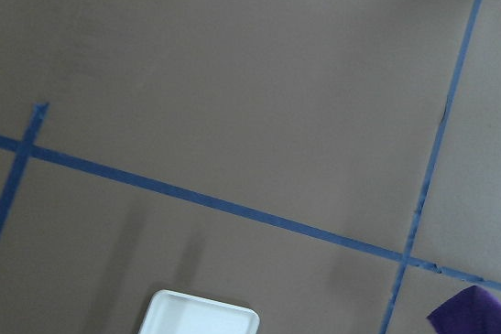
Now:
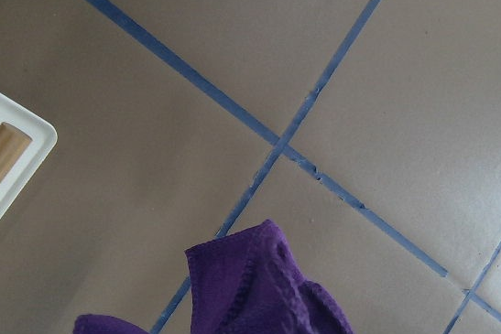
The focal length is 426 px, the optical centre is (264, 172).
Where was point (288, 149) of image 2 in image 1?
[411, 259]
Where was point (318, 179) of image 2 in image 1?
[440, 273]
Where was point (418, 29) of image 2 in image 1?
[482, 127]
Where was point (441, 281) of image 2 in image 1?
out of view
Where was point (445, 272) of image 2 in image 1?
out of view
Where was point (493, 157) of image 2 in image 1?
out of view
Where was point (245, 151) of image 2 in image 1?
[380, 274]
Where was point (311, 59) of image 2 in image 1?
[408, 187]
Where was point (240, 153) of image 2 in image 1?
[377, 277]
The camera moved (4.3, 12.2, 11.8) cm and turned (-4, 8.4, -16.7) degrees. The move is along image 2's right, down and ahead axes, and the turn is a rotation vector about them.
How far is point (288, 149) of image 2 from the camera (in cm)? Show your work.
In image 1: (411, 259)
Lens distortion: small
With the camera's turn undone = (411, 259) rotated by (4, -8.4, 16.7) degrees = (318, 254)
Disparity in y = 254 - 149 = 105 px
Pixels from centre = 254 - 172 = 82 px
Depth = (focal length * move down - pixels from centre * move ahead) / disparity = (426 * 12.2 - 82 * 11.8) / 105 = (5197.2 - 967.6) / 105 = 4229.6 / 105 = 40.3 cm
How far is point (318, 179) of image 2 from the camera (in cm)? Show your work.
In image 1: (440, 273)
Lens distortion: small
With the camera's turn undone = (440, 273) rotated by (4, -8.4, 16.7) degrees = (340, 273)
Disparity in y = 273 - 179 = 94 px
Pixels from centre = 273 - 172 = 101 px
Depth = (focal length * move down - pixels from centre * move ahead) / disparity = (426 * 12.2 - 101 * 11.8) / 94 = (5197.2 - 1191.8) / 94 = 4005.4 / 94 = 42.6 cm
